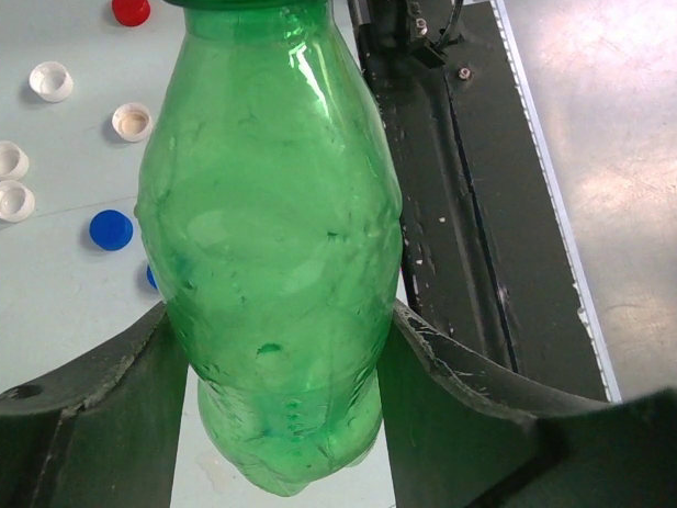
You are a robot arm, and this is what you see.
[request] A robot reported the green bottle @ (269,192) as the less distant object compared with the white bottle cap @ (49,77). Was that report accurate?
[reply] Yes.
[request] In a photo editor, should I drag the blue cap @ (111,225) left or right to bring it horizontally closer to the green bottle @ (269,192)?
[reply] Right.
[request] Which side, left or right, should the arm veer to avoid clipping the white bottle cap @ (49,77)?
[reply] Right.
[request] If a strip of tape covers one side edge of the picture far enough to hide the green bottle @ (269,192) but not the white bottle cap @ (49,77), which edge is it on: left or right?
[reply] Right.
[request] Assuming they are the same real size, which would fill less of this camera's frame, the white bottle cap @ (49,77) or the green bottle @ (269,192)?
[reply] The white bottle cap.
